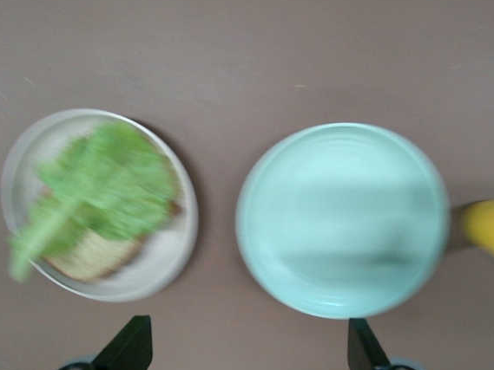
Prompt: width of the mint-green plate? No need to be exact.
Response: 20 cm

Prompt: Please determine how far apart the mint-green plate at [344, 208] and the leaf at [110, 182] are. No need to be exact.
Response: 23 cm

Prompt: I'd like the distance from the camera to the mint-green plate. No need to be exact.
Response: 34 cm

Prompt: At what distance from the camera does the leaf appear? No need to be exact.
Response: 32 cm

